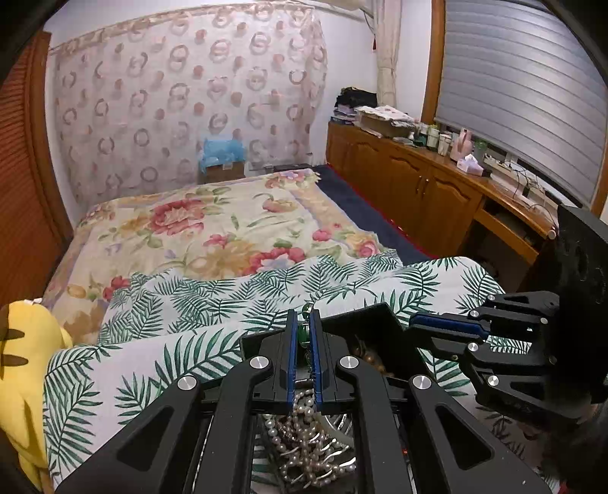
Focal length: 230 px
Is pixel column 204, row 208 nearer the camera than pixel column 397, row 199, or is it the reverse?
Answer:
pixel column 204, row 208
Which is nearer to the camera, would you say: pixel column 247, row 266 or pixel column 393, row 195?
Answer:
pixel column 247, row 266
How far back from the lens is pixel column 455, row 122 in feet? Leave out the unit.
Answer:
4.1
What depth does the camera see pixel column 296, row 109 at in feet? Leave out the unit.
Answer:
5.5
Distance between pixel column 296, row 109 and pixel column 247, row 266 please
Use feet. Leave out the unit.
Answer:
5.4
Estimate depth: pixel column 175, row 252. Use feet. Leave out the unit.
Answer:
2.4
